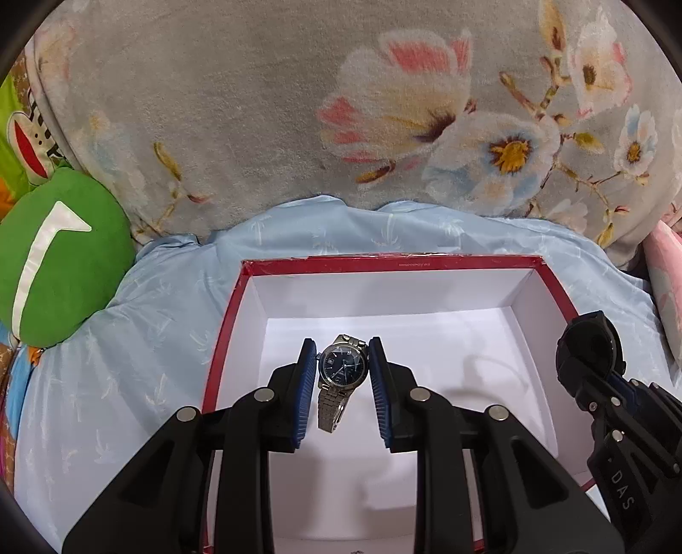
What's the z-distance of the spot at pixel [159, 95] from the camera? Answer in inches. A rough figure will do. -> Roughly 8 inches.
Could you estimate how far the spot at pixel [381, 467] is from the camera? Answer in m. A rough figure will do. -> Roughly 0.18 metres.
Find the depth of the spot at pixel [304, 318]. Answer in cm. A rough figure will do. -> Roughly 30 centimetres.
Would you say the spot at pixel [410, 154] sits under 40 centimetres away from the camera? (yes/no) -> Yes.
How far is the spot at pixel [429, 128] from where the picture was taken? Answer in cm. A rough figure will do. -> Roughly 27 centimetres.
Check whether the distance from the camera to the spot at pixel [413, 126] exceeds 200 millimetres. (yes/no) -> Yes.
